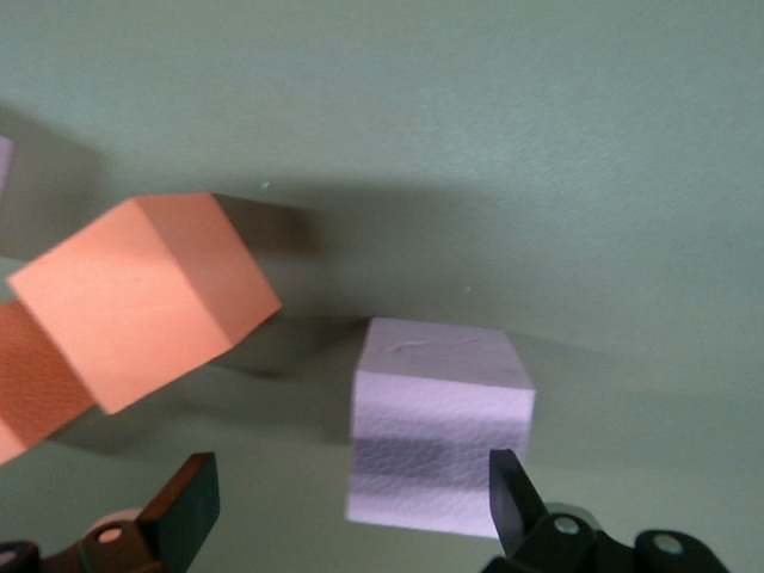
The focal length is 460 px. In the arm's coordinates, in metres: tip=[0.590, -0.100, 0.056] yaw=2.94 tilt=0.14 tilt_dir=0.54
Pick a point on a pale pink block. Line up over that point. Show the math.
Pale pink block: pixel (435, 423)
Spot straight below the gripper: (354, 455)
Error right in the picture ≈ 0.029 m
Error up in the picture ≈ 0.013 m
Picture right, in the arm's axes = (cos(yaw), sin(yaw)) = (cos(2.94), sin(2.94)) = (-0.980, 0.200)
Picture up, in the arm's axes = (-sin(yaw), cos(yaw)) = (-0.200, -0.980)
Move = error right × picture right + error up × picture up = 0.029 × (-0.980, 0.200) + 0.013 × (-0.200, -0.980) = (-0.031, -0.007) m
Target = tip + move = (0.590, -0.100) + (-0.031, -0.007) = (0.559, -0.107) m
Distance to move = √((-0.031)² + (-0.007)²) = 0.032 m
Lined up to begin with (within 0.02 m)? 0.032 ≥ 0.02, so no
